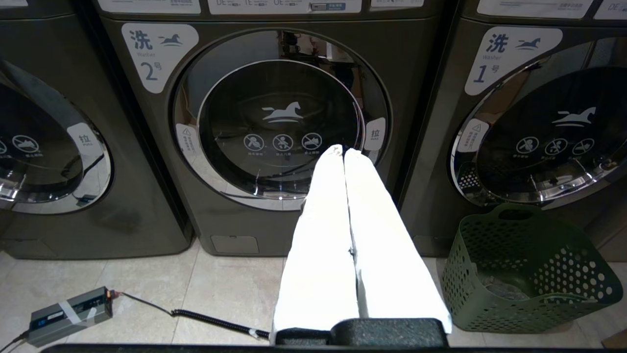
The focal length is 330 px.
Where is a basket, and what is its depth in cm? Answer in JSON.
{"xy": [528, 274], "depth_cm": 111.9}
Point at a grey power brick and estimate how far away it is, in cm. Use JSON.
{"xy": [68, 316], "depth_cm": 100.6}
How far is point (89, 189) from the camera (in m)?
0.912
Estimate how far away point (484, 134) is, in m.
0.789
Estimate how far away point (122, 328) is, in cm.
103.4
